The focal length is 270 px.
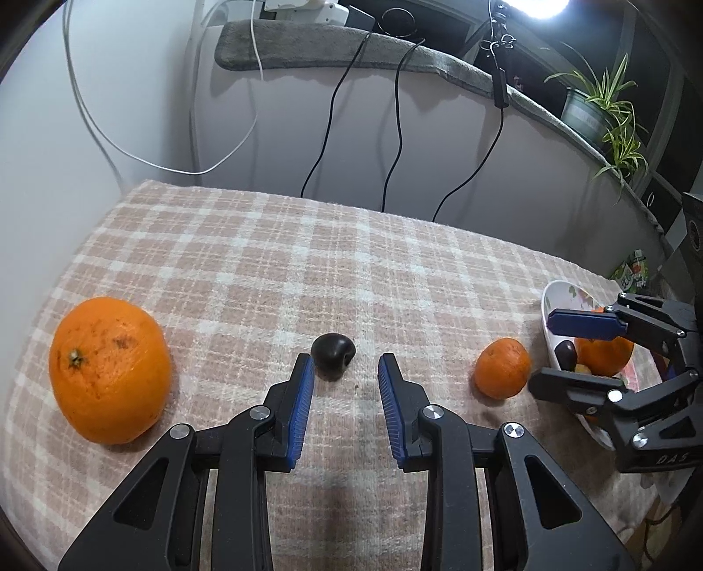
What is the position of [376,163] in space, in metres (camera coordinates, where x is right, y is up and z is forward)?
(0.049, 0.206, 0.399)

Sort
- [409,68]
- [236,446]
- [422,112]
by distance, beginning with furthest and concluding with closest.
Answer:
1. [422,112]
2. [409,68]
3. [236,446]

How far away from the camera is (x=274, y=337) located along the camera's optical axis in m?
0.153

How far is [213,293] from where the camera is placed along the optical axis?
6.35 inches

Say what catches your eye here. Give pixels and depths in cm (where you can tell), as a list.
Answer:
- large orange (109, 368)
- potted plant (602, 110)
- checked cloth (281, 264): 19.0 cm
- dark fruit (565, 354): 15.9 cm
- dark plum (333, 361): 13.6 cm
- small mandarin (501, 367): 13.5 cm

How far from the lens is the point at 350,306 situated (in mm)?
179

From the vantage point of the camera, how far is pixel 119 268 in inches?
6.01

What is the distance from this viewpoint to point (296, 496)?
0.098 metres

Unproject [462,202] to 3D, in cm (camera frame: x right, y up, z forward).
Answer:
(21.5, 16.5, 44.7)

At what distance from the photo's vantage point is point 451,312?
0.195 m

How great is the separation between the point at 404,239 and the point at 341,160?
228 millimetres

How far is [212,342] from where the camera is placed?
0.141 metres

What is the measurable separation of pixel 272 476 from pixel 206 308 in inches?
4.16

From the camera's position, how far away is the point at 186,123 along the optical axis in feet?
1.010

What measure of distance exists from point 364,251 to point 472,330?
10.6cm

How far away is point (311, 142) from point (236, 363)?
0.355 m

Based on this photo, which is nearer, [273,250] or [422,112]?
[273,250]

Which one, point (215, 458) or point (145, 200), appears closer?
point (215, 458)
